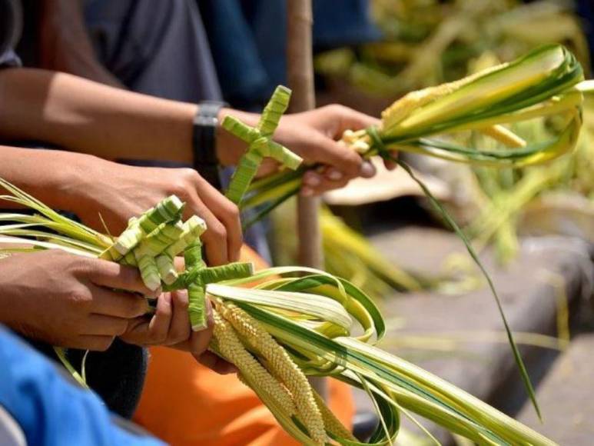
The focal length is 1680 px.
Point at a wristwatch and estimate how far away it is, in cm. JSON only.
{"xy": [207, 141], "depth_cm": 122.1}
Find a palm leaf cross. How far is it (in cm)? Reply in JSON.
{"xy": [259, 144], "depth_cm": 108.6}
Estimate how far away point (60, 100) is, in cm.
122.1
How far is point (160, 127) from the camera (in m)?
1.222
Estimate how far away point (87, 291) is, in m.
0.944
